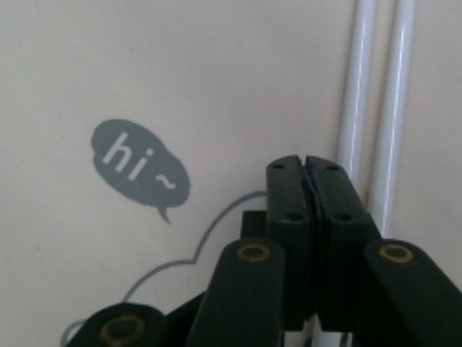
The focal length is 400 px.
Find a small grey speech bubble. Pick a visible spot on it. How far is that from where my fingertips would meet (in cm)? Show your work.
Where the fingertips would meet: pixel (298, 199), depth: about 11.2 cm
Small grey speech bubble: pixel (136, 164), depth: about 11.2 cm
Ahead = object depth - fingertip depth = 11.2 - 11.2 = 0.0 cm
Right of the fingertips: about -4.5 cm
Down from the fingertips: about -1.0 cm
Total distance = sqrt(ahead^2 + right^2 + down^2) = sqrt(0.0^2 + (-4.5)^2 + (-1.0)^2) = 4.6 cm
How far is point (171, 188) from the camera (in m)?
0.111
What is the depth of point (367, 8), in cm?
12.3
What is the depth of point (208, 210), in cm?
11.0
